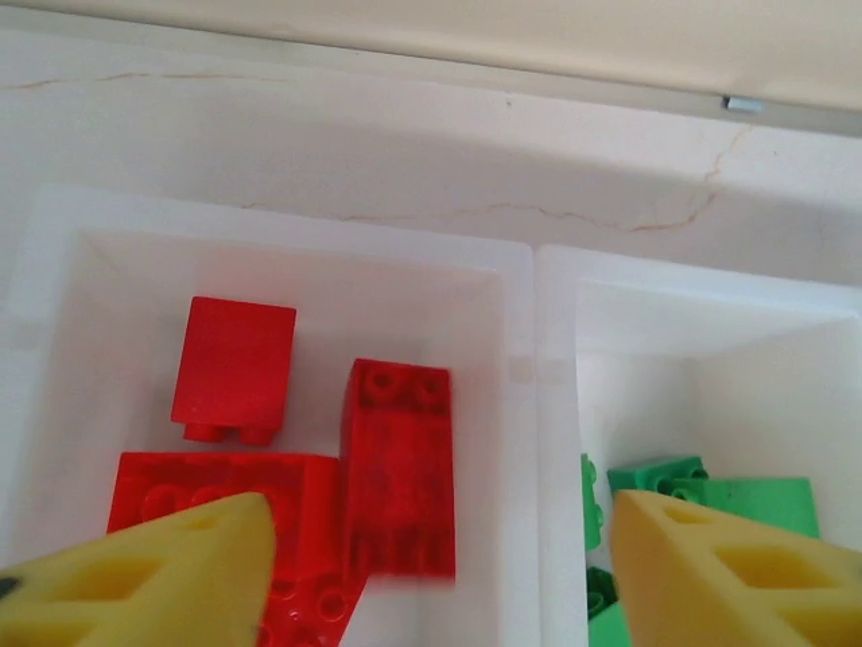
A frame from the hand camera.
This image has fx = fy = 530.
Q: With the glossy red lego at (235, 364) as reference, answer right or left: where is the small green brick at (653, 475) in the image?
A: right
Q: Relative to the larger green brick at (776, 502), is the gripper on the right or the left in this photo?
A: left
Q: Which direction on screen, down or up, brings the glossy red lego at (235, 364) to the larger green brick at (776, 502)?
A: down
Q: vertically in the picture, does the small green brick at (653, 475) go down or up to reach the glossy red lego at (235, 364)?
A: up
